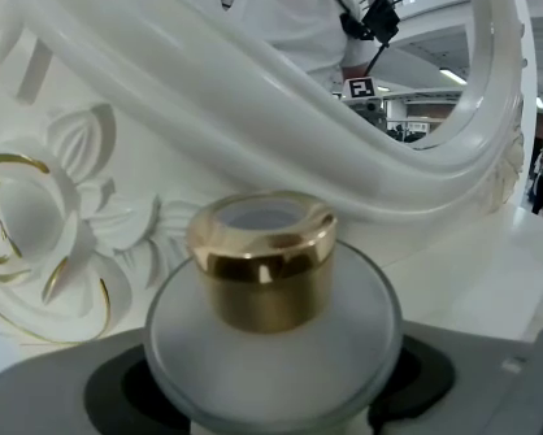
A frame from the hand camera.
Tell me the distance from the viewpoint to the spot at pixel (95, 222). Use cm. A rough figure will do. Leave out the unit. 7
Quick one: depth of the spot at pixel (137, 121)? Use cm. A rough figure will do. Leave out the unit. 6
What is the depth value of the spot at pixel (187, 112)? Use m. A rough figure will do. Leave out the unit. 0.06
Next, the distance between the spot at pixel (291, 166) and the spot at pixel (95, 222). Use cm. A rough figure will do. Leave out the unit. 9
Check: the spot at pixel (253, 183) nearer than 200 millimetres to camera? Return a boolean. true
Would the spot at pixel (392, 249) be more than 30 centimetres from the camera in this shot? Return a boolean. false
